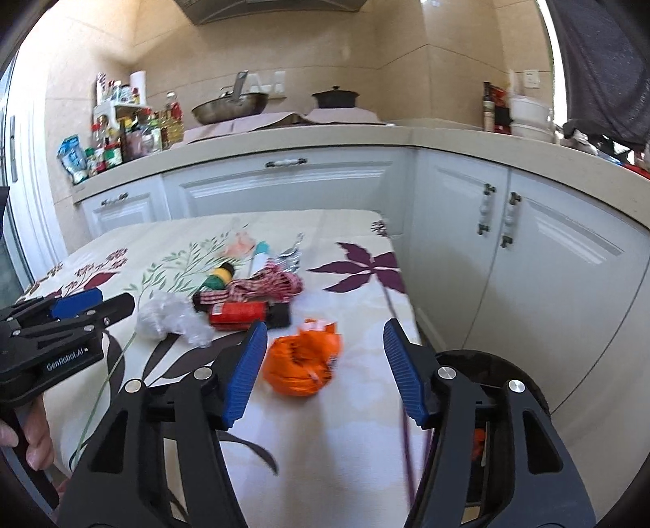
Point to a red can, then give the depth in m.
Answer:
[239,313], 0.194 m

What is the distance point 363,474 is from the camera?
0.096 m

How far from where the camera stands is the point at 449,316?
0.684 metres

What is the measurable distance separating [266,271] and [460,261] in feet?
1.839

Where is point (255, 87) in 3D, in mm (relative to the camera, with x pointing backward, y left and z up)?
(-916, 325, 805)

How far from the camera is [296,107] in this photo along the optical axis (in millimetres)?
1061

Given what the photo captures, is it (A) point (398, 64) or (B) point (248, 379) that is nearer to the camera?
(B) point (248, 379)

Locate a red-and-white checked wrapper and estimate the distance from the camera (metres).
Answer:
(269, 284), 0.231 metres

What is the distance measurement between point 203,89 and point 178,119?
0.301 meters

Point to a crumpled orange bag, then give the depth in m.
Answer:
[302,361], 0.139 m

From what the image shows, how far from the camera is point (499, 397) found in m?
0.062

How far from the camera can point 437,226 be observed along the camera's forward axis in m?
0.698

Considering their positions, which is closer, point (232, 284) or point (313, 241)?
point (232, 284)

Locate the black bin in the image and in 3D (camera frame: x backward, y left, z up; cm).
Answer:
(492,373), at (-33.3, -29.0, -19.5)

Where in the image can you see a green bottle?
(217, 278)

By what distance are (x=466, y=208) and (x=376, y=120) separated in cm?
47.3

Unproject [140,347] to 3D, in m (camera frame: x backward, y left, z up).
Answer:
(-0.175, 0.171, -0.079)

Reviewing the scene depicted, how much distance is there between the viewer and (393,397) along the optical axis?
0.457 ft

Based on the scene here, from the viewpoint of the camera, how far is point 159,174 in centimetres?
59.9

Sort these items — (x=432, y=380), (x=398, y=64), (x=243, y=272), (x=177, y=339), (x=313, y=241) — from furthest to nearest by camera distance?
(x=398, y=64), (x=313, y=241), (x=243, y=272), (x=177, y=339), (x=432, y=380)

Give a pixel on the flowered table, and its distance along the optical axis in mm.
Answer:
(298,446), 113 mm

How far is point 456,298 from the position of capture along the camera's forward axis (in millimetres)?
646

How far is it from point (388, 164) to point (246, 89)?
0.767 meters
